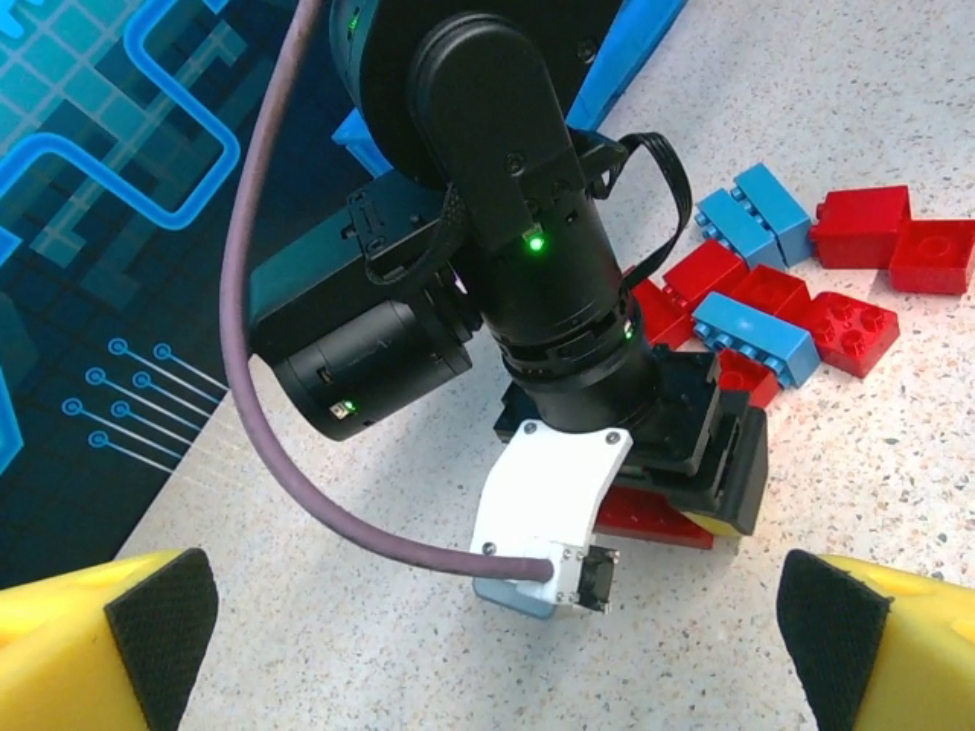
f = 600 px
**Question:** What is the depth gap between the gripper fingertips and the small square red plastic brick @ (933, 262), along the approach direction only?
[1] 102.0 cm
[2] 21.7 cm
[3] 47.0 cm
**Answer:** 2

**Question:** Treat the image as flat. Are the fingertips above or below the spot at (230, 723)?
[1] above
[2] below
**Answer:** 1

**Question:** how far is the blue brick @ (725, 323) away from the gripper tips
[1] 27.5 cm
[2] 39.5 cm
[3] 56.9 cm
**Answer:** 1

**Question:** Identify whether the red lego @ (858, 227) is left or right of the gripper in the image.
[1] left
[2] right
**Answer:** 2

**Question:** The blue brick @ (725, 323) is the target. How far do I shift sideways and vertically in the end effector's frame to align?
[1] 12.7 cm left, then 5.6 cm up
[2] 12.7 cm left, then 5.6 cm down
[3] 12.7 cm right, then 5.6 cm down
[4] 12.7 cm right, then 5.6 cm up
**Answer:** 3

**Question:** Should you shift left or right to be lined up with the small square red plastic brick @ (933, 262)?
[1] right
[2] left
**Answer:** 1

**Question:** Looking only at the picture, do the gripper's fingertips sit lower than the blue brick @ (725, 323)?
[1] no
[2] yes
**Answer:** 2

